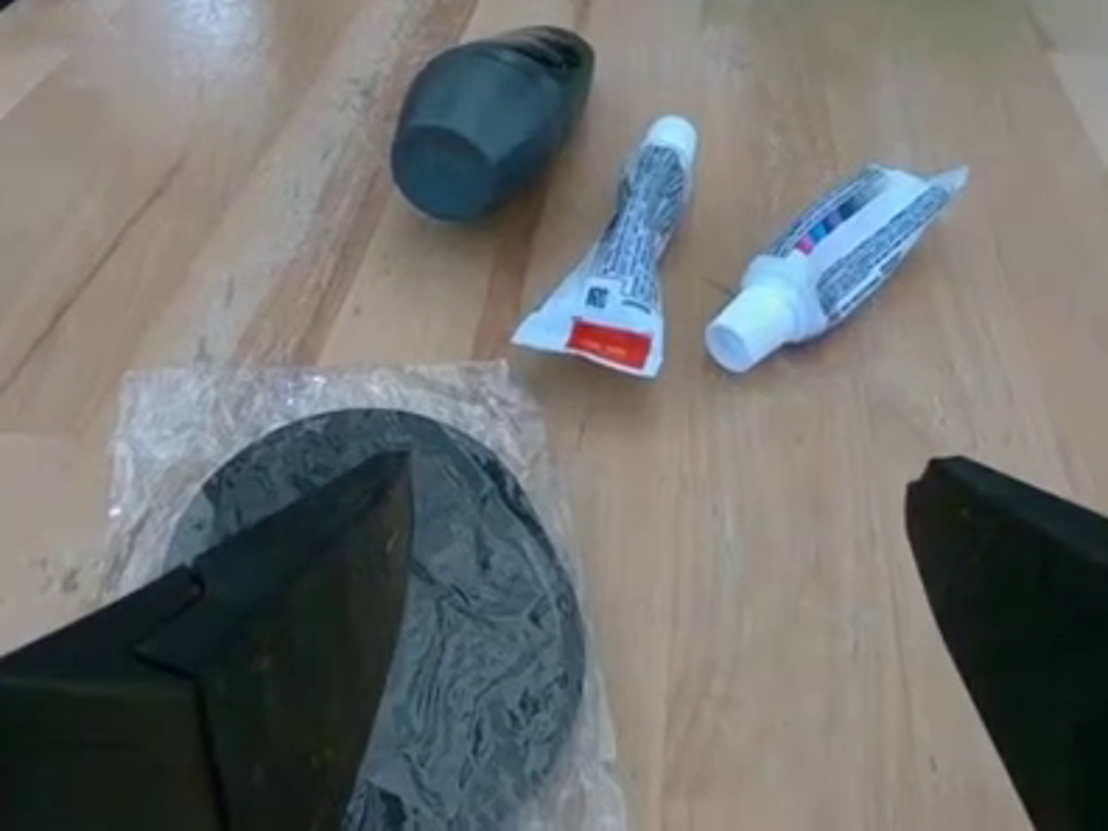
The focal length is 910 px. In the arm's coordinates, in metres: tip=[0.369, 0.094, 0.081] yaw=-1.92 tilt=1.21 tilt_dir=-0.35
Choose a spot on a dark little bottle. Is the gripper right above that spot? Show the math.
Dark little bottle: at (499, 90)
Where the gripper would land: (617, 775)
Error right in the image ≈ -0.029 m
Error up in the image ≈ 0.163 m
Image right, in the arm's axes = (cos(yaw), sin(yaw)) = (cos(-1.92), sin(-1.92)) = (-0.342, -0.940)
Image up, in the arm's axes = (-sin(yaw), cos(yaw)) = (0.940, -0.342)
Move = error right × image right + error up × image up = -0.029 × (-0.342, -0.940) + 0.163 × (0.940, -0.342) = (0.163, -0.028) m
New position = tip + move = (0.369, 0.094) + (0.163, -0.028) = (0.532, 0.066) m
Length of the move = √(0.163² + (-0.028)²) = 0.165 m
Lined up (within 0.02 m)? 0.165 ≥ 0.02, so no
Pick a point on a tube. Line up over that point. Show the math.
Tube: at (829, 261)
Where the gripper would land: (617, 775)
Error right in the image ≈ 0.057 m
Error up in the image ≈ 0.120 m
Image right, in the arm's axes = (cos(yaw), sin(yaw)) = (cos(-1.92), sin(-1.92)) = (-0.342, -0.940)
Image up, in the arm's axes = (-sin(yaw), cos(yaw)) = (0.940, -0.342)
Move = error right × image right + error up × image up = 0.057 × (-0.342, -0.940) + 0.120 × (0.940, -0.342) = (0.093, -0.095) m
New position = tip + move = (0.369, 0.094) + (0.093, -0.095) = (0.462, -0.001) m
Length of the move = √(0.093² + (-0.095)²) = 0.133 m
Lined up before moving (within 0.02 m)? 0.133 ≥ 0.02, so no
